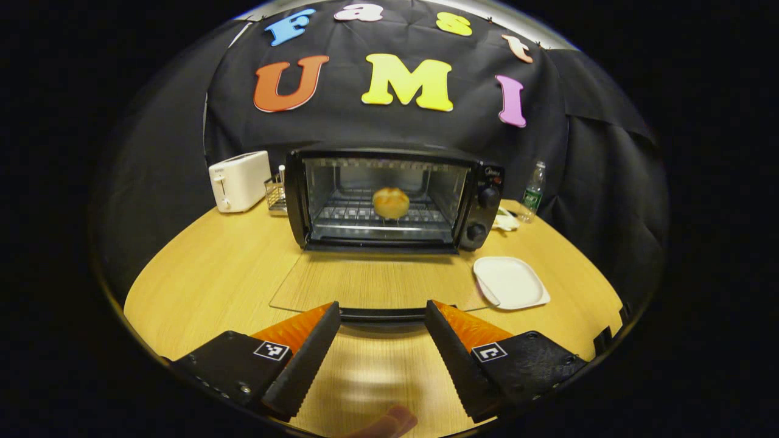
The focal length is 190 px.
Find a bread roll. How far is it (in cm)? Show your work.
Pixel: (391, 202)
Opposite edges: (372, 203), (409, 203)
Size in pixels = 409 - 372 = 37 px
True size ≈ 6.4 cm
Depth = focal length · true size / size in pixels = 190 · 6.4 / 37 = 32.9 cm
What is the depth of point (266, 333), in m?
0.079
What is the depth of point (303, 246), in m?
0.314
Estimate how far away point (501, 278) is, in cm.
27.9
